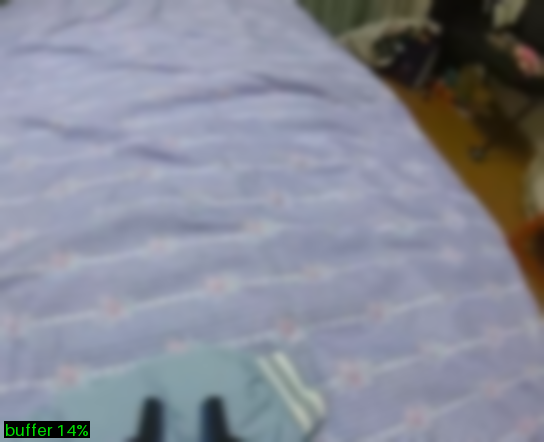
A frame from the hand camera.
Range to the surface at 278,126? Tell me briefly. 48.7 cm, roughly.
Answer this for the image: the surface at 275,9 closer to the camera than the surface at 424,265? nope
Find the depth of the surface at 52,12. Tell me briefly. Roughly 74.0 cm from the viewpoint.
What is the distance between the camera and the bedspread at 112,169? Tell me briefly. Roughly 38.0 cm from the viewpoint.
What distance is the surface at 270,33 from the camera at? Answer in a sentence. It's about 73.3 cm away.
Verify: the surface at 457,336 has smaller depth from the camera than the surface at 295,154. yep
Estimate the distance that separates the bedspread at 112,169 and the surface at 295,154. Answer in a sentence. That's roughly 20.4 cm.
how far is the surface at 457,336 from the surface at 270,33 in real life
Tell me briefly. Estimated: 64.0 cm.
